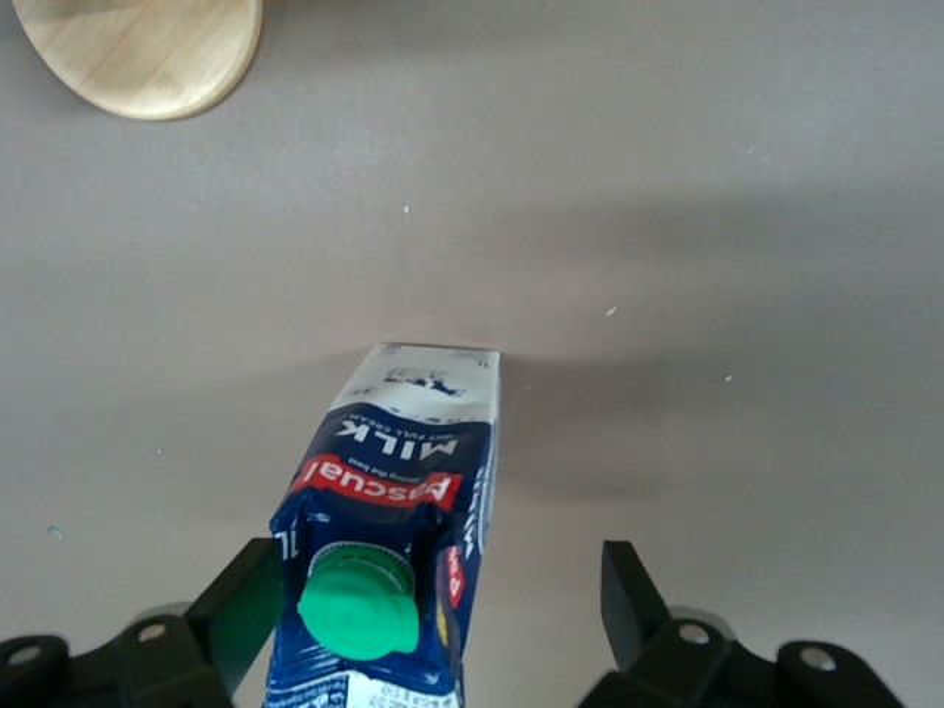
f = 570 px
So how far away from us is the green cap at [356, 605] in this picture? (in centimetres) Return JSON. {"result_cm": 15.7}
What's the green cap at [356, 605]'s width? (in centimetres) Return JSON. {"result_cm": 3.3}
